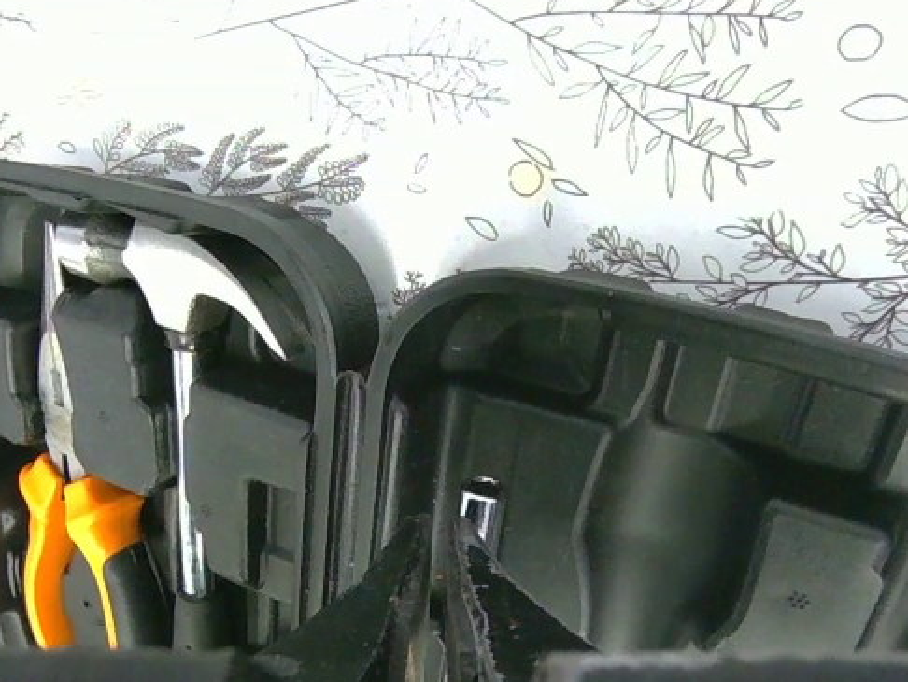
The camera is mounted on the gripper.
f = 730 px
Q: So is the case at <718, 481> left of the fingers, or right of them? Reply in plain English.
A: In this image, the case at <718, 481> sits on the gripper's right.
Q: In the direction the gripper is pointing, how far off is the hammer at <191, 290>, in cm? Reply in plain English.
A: Depth-wise, along the approach, the hammer at <191, 290> lies in front of the fingers by 5.4 centimetres.
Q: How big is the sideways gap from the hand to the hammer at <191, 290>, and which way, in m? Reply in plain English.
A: The sideways correction needed to align the end effector with the hammer at <191, 290> is 0.057 metres to the left.
